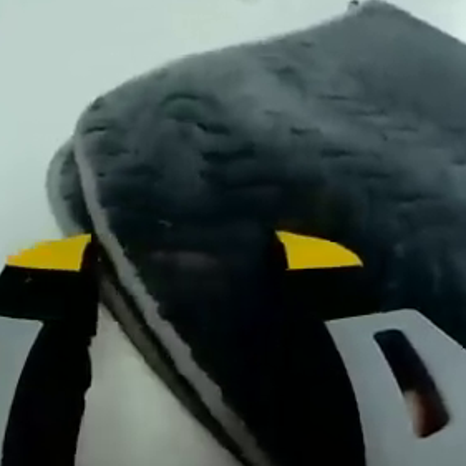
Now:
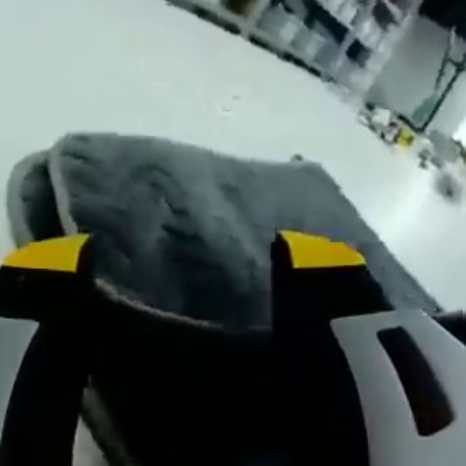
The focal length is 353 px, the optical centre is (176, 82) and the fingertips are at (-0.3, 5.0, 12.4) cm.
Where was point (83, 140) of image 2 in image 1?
[97, 107]
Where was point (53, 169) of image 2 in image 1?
[78, 155]
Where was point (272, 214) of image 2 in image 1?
[338, 76]
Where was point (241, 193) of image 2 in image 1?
[297, 71]
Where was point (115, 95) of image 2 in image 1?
[135, 40]
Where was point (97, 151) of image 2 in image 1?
[110, 112]
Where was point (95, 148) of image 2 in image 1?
[108, 109]
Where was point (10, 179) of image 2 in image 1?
[48, 182]
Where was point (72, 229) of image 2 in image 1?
[97, 215]
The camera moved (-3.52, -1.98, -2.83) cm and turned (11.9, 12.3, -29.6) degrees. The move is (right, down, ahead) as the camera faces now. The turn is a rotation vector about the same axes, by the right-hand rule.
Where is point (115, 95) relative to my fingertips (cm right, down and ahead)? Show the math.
Match in image 1: (135, 40)
Lens distortion: small
Corrected for the turn = (135, 40) rotated by (-11.9, -12.3, 29.6) degrees = (68, 75)
Parallax in x = 68 - 115 = -47 px
Pixels from centre = 68 - 176 = -108 px
Depth = (focal length * move right - pixels from centre * move ahead) / parallax = (353 * (-3.52) - (-108) * (-2.83)) / (-47) = (-1242.56 - 305.64) / (-47) = -1548.2 / (-47) = 32.9 cm
Right of the camera = (x - centre x) * depth / focal length = (115 - 176) * 32.9 / 353 = -5.7 cm
Down from the camera = (y - centre y) * depth / focal length = (95 - 82) * 32.9 / 353 = 1.2 cm
Offset = (right, down, depth) - fingertips = (-5.7, 1.2, 32.9) - (-0.3, 5.0, 12.4) = (-5.4, -3.8, 20.5) cm
Between the fingers? no
